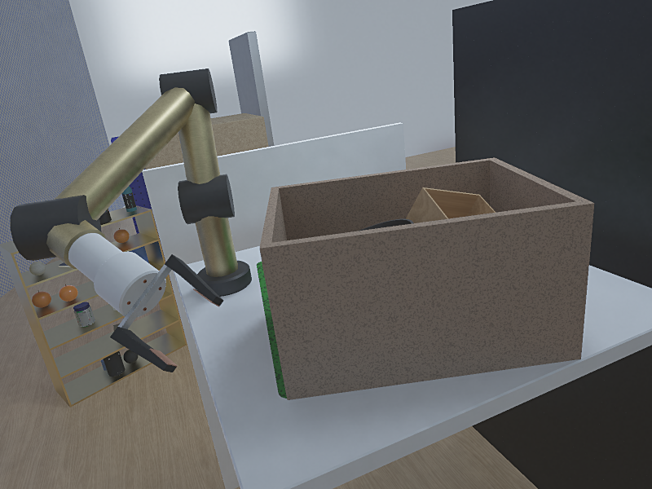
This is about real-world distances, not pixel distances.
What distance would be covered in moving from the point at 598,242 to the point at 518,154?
282 mm

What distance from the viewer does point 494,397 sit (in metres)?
0.59

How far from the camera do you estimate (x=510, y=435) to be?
1465 millimetres

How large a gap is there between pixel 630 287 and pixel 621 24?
0.47 metres

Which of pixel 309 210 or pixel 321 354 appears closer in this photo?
pixel 321 354

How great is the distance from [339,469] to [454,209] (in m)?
0.43

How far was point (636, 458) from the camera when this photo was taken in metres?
1.05

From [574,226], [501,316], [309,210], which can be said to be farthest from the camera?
[309,210]

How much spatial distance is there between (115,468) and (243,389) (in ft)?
4.36

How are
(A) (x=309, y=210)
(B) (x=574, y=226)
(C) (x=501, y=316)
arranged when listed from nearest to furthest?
1. (B) (x=574, y=226)
2. (C) (x=501, y=316)
3. (A) (x=309, y=210)

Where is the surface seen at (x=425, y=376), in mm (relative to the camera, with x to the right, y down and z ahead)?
(134, 177, 635)

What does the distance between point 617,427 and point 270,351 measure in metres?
0.85

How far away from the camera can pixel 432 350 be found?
24.44 inches

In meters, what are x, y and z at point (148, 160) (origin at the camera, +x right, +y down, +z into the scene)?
(-0.309, -0.147, 0.826)

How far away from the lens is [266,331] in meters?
0.81

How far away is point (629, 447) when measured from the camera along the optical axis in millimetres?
1059

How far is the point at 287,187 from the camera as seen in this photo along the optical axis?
2.705 ft

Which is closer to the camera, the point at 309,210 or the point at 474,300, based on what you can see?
the point at 474,300

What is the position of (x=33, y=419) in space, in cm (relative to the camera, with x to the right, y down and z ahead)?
(-122.9, 73.5, 199.5)

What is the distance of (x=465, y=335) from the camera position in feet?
2.02

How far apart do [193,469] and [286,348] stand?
4.184ft

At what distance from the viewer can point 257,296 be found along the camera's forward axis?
940 millimetres

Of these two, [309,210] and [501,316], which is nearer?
[501,316]
